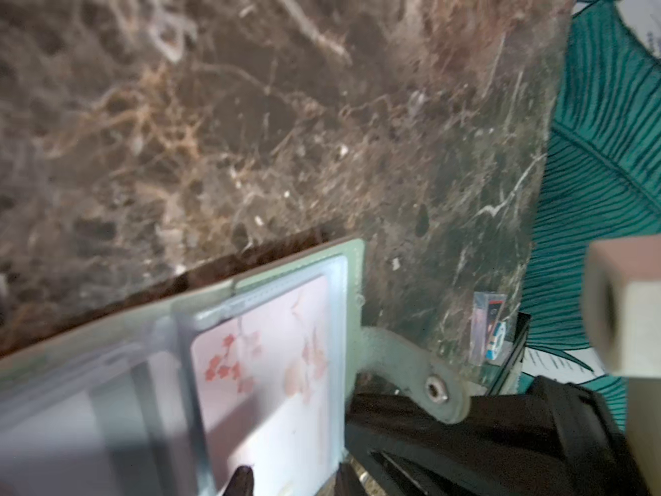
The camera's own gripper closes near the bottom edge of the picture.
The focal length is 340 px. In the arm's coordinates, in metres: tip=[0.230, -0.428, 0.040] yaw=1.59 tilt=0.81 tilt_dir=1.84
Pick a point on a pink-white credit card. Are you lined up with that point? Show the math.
Pink-white credit card: pixel (266, 374)
Where the gripper would land, going straight down: (249, 452)
Error right in the image ≈ 0.007 m
Error up in the image ≈ 0.023 m
Image right, in the arm's axes = (cos(yaw), sin(yaw)) = (cos(1.59), sin(1.59)) = (-0.019, 1.000)
Image up, in the arm's axes = (-sin(yaw), cos(yaw)) = (-1.000, -0.019)
Move = error right × image right + error up × image up = 0.007 × (-0.019, 1.000) + 0.023 × (-1.000, -0.019) = (-0.023, 0.007) m
Goal = tip + move = (0.230, -0.428) + (-0.023, 0.007) = (0.207, -0.421) m
Length of the move = √((-0.023)² + 0.007²) = 0.024 m
Lined up (within 0.02 m)? 0.024 ≥ 0.02, so no
